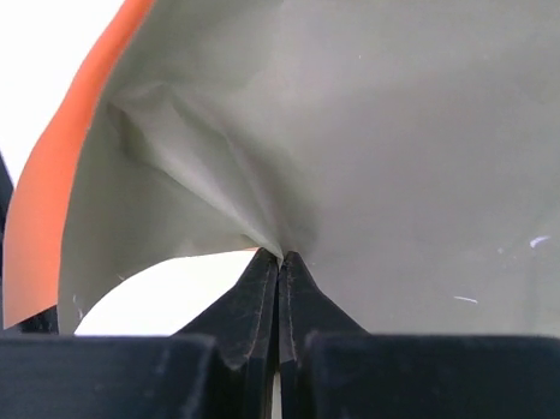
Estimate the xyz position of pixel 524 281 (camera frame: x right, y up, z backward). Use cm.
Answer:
(11.7, -3.5, -22.4)

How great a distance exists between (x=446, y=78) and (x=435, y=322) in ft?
0.387

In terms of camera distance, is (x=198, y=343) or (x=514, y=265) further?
(x=514, y=265)

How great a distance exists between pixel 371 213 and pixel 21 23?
0.195 meters

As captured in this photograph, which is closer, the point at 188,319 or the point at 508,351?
the point at 508,351

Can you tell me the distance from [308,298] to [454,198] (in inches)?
5.67

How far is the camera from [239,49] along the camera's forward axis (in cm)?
22.2

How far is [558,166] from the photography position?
0.690 ft

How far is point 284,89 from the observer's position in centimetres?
22.2

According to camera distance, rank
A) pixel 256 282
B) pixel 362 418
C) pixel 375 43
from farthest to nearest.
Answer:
pixel 375 43, pixel 256 282, pixel 362 418

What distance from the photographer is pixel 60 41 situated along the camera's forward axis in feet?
0.742

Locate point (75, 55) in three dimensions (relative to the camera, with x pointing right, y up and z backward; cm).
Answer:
(-9.9, 7.5, -22.7)

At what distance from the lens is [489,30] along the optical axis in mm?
198

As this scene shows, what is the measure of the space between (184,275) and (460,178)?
0.148m

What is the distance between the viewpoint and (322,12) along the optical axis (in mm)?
208

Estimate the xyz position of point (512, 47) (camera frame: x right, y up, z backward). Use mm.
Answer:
(100, 70, -199)

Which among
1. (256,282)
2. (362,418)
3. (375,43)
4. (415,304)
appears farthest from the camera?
(415,304)

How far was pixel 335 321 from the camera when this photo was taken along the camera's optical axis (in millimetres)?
88

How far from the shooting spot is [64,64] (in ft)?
0.753

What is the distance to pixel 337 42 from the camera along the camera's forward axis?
0.211 m

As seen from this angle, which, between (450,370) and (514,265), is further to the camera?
(514,265)

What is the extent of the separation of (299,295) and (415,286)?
0.150 meters

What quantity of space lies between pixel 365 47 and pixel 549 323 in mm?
158
